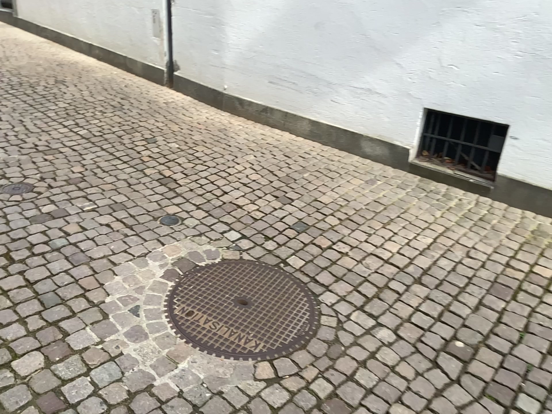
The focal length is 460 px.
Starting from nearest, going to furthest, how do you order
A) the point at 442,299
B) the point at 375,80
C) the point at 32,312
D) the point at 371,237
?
the point at 32,312 < the point at 442,299 < the point at 371,237 < the point at 375,80

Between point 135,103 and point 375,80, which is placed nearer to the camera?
point 375,80

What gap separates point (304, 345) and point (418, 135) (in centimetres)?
210

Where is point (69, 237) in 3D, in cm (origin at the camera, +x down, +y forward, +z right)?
(16, 249, -110)

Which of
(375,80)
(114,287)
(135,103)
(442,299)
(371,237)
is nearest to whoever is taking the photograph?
(114,287)

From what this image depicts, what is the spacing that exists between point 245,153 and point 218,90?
126cm

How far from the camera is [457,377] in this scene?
1900 mm

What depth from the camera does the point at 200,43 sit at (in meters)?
4.75

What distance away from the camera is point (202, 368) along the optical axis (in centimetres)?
181

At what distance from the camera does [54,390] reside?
1623mm

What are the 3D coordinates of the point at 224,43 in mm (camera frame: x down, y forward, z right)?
(-1612, 4508, -463)

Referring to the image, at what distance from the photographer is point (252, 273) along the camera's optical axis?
7.95 ft

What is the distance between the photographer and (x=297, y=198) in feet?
10.4

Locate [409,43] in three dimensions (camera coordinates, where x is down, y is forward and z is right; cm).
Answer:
(-119, 332, 100)

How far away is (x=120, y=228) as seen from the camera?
2.66 meters

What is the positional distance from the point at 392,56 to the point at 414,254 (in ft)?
5.26

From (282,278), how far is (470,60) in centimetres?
199

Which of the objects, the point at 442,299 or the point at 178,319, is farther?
the point at 442,299

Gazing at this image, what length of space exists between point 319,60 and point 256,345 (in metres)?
2.66

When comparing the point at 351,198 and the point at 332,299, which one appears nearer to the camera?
the point at 332,299

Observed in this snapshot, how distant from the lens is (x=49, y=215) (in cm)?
268

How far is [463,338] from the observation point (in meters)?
2.09

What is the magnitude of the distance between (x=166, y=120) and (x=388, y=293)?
9.42 feet
